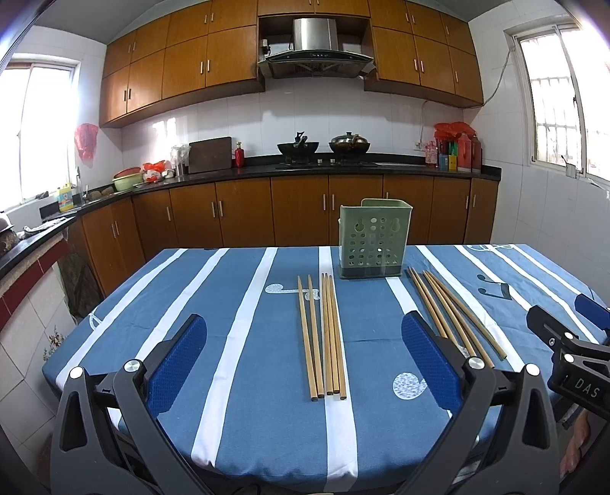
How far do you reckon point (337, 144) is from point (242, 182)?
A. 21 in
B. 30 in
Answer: B.
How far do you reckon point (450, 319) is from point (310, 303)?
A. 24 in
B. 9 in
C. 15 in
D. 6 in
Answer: B.
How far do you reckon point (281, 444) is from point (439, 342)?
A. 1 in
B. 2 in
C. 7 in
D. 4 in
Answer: C.
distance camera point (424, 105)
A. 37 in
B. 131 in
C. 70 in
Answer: C.
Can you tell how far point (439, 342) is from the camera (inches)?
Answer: 3 in.
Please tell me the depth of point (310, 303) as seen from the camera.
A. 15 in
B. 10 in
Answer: A.
